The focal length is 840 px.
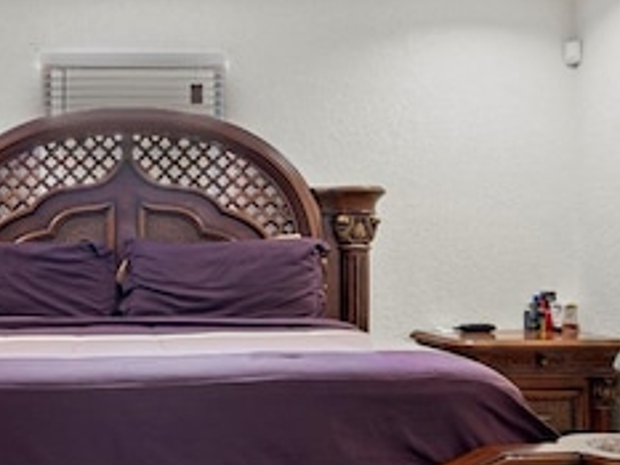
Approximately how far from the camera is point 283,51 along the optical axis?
4.08 m

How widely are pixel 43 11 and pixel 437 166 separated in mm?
2003

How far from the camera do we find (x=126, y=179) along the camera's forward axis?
139 inches

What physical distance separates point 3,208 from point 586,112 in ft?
8.90

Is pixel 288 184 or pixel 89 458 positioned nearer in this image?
pixel 89 458

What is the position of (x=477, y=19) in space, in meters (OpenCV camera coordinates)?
(0.76, -1.00, 4.28)

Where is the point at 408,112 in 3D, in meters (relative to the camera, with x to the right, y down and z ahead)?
(0.44, -0.56, 4.20)

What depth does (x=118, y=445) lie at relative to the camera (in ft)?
5.11

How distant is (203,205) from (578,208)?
6.05ft

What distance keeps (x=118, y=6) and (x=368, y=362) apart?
8.78 ft

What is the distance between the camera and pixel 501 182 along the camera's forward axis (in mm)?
4285

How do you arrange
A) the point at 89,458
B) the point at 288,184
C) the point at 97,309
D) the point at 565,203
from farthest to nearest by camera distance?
the point at 565,203 → the point at 288,184 → the point at 97,309 → the point at 89,458

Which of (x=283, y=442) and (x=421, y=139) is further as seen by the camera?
(x=421, y=139)

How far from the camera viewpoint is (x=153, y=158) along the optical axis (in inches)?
142

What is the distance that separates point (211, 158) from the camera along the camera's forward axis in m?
3.67

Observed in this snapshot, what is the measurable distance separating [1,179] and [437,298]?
2.11 meters

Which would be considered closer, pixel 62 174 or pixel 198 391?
pixel 198 391

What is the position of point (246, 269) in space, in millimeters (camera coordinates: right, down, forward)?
(-252, 142, 3216)

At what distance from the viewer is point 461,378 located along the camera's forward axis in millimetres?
1799

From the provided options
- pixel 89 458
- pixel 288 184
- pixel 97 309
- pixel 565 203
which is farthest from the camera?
pixel 565 203

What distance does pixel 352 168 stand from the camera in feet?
13.6

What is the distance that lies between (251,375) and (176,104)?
2431 millimetres

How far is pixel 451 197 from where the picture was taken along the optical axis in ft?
13.9
